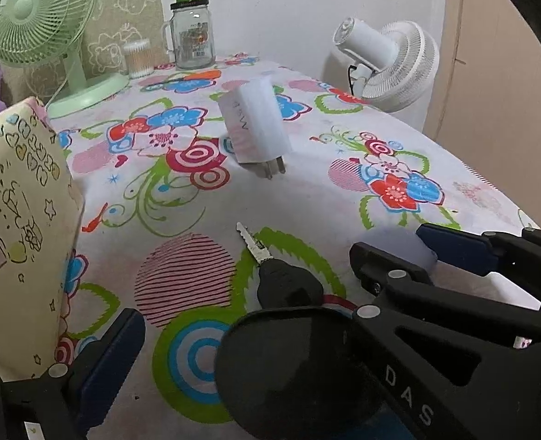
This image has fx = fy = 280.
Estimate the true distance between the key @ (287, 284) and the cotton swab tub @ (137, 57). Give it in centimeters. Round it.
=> 55 centimetres.
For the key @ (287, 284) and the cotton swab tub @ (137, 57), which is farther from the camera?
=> The cotton swab tub.
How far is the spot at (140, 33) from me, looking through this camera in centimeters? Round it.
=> 48 centimetres.
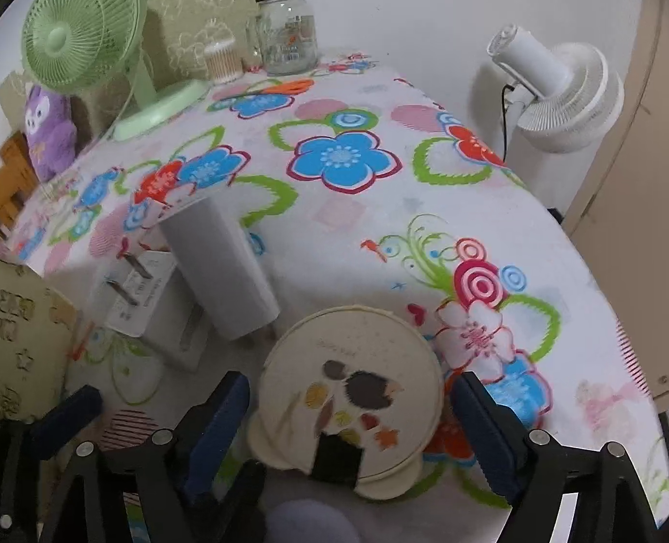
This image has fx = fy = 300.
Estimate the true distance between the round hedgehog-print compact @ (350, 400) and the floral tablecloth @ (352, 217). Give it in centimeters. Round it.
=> 11 centimetres.
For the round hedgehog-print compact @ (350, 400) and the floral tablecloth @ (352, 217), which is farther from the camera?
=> The floral tablecloth.
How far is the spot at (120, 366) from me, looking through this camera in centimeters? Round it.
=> 13 centimetres.
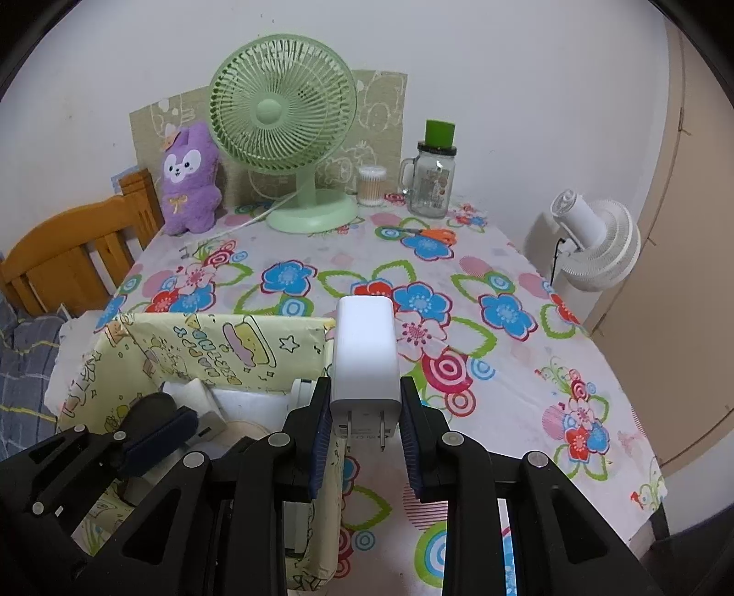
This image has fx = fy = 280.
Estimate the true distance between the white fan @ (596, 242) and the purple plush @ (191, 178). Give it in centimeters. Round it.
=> 93 centimetres.
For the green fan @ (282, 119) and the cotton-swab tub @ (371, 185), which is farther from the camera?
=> The cotton-swab tub.
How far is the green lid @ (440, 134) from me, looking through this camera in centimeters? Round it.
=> 40 centimetres.
